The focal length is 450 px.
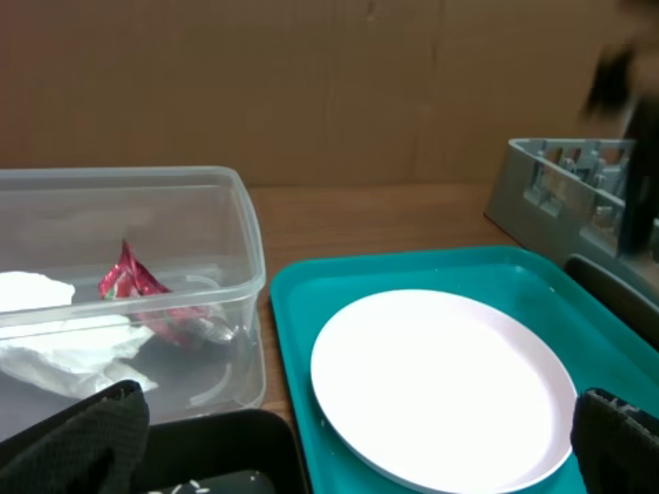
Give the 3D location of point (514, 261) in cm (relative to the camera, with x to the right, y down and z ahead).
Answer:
(20.5, 1.6, 48.0)

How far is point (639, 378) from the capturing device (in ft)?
1.123

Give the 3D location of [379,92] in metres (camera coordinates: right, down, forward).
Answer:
(0.068, -0.206, 0.593)

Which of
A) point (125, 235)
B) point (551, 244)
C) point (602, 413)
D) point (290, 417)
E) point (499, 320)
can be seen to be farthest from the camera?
point (551, 244)

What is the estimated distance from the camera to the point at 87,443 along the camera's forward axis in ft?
0.256

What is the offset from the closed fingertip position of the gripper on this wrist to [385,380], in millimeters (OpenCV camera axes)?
(34, 62, 224)

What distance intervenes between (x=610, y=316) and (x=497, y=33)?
1.337 feet

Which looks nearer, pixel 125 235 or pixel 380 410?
pixel 380 410

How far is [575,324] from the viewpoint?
1.304 feet

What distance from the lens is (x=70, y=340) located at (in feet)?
0.934

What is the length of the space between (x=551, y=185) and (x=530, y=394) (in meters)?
0.273

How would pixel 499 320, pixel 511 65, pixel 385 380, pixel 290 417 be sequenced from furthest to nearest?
pixel 511 65 → pixel 499 320 → pixel 385 380 → pixel 290 417

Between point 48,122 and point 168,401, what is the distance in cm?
40.2

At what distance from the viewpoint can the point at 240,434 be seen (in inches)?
9.78

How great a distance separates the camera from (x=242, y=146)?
588 mm

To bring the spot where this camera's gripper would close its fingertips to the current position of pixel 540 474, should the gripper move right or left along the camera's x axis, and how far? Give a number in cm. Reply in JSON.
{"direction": "right", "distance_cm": 11.5}

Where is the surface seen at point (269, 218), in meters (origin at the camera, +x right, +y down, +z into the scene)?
(-0.070, -0.034, 0.541)

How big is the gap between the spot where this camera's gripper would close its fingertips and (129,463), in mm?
47

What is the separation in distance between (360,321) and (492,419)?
0.121 meters

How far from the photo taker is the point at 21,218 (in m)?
0.362

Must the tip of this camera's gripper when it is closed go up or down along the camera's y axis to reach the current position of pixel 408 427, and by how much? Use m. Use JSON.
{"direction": "down", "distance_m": 0.083}

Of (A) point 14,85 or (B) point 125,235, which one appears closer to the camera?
(B) point 125,235

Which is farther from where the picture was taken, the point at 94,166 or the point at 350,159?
the point at 350,159

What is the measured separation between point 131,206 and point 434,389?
0.281 meters

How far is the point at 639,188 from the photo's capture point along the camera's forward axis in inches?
11.60

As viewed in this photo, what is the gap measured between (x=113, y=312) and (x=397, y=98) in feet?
1.599

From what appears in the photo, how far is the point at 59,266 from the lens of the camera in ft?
1.282
